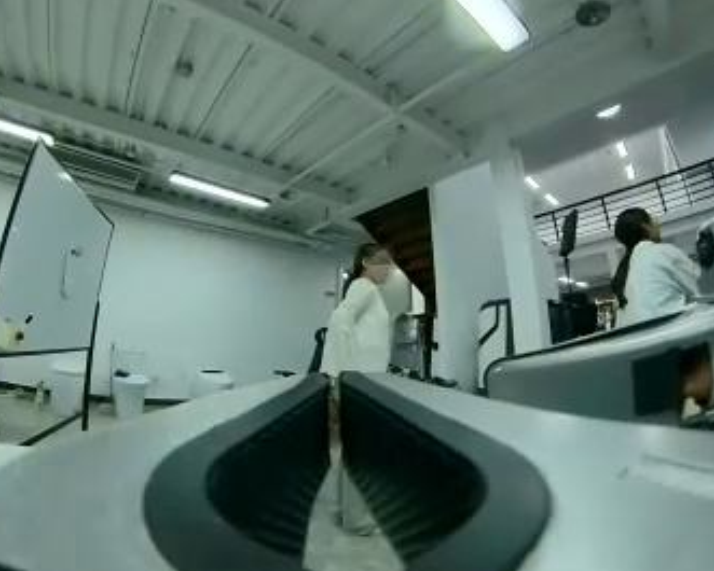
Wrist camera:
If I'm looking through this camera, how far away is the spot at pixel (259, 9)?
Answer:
Around 146 cm
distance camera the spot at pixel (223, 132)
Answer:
Around 272 cm
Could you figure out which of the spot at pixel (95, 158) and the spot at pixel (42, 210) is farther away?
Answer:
The spot at pixel (95, 158)
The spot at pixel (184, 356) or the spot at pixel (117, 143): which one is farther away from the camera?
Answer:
The spot at pixel (184, 356)
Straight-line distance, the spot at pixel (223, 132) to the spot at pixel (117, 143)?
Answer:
Around 127 cm
